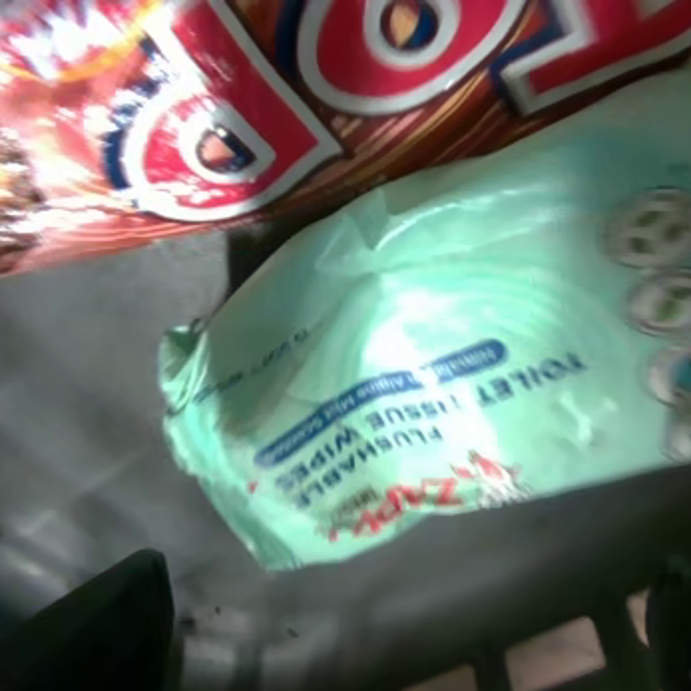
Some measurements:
**Question:** If the screen darkens row by row starting at the top, which of the mint-green packet located at [558, 319] or the red snack packet located at [10, 136] goes dark first?
A) the mint-green packet B) the red snack packet
**Answer:** B) the red snack packet

**Question:** Which sideways direction, left or right, would not bring the gripper nearer to the red snack packet located at [10, 136] as the camera sees it?
A) left B) right
**Answer:** B) right

**Question:** An arm moving in from the image's right side grabs the first object it reaches horizontally. Which is it, the mint-green packet located at [558, 319] or the red snack packet located at [10, 136]?
A) the mint-green packet B) the red snack packet
**Answer:** A) the mint-green packet

